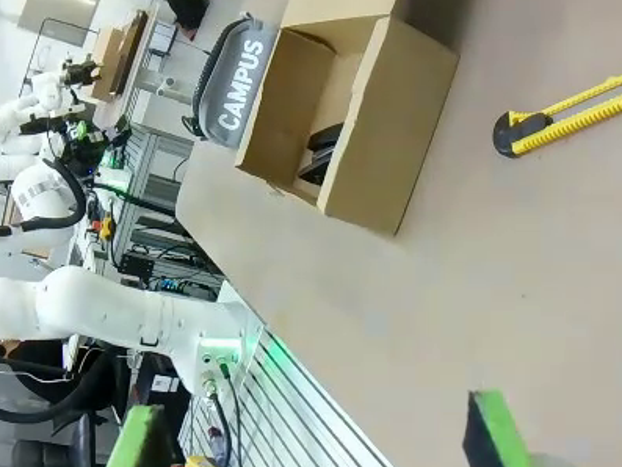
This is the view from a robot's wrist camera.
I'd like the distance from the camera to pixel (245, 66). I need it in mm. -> 896 millimetres
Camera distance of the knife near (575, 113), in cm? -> 37.0 centimetres
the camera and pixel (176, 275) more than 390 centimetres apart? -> No
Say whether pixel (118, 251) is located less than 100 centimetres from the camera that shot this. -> No
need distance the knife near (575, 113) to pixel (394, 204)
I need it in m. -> 0.191 metres
